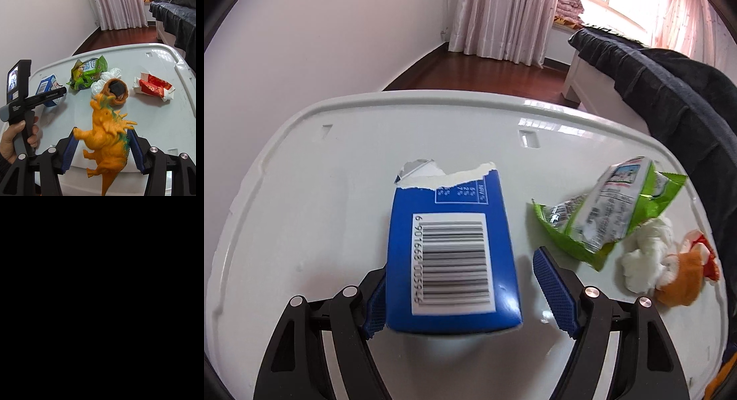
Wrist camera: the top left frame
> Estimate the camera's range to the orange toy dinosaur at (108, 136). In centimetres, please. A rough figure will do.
9 centimetres, roughly.
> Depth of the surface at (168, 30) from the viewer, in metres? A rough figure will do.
Maybe 0.43 metres.
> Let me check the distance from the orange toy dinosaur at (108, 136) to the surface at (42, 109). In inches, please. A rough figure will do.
Roughly 10 inches in a straight line.
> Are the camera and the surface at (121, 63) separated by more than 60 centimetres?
No.
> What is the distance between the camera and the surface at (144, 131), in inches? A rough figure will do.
That's 6 inches.
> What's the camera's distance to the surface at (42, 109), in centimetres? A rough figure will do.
It's about 29 centimetres away.
